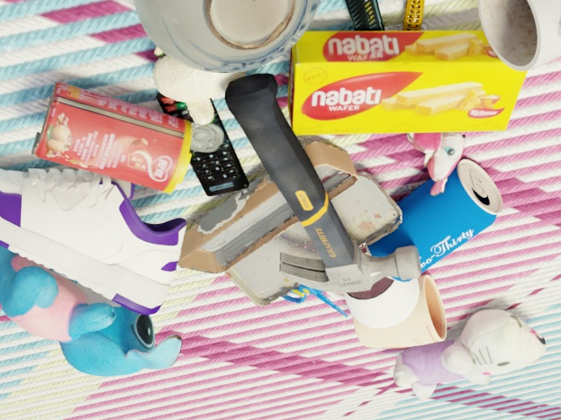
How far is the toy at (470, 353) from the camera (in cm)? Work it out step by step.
Edge pixels: (396, 384), (533, 329)
True span: about 21.4 cm
Span in pixels = sqrt((533 - 396)^2 + (384 - 329)^2) = 148 px
Focal length: about 830 px
Depth = focal length * true span / span in pixels = 830 * 21.4 / 148 = 120.0 cm
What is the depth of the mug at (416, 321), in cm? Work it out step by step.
Edge pixels: (354, 328), (443, 305)
True span: about 12.0 cm
Span in pixels = sqrt((443 - 354)^2 + (328 - 305)^2) = 92 px
Depth = focal length * true span / span in pixels = 830 * 12.0 / 92 = 108.3 cm
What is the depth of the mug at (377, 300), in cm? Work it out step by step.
Edge pixels: (381, 257), (381, 329)
True span: about 8.8 cm
Span in pixels = 329 - 257 = 72 px
Depth = focal length * true span / span in pixels = 830 * 8.8 / 72 = 101.4 cm
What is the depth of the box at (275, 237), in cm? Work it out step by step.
Edge pixels: (179, 264), (420, 264)
True span: about 25.7 cm
Span in pixels = 420 - 179 = 241 px
Depth = focal length * true span / span in pixels = 830 * 25.7 / 241 = 88.5 cm
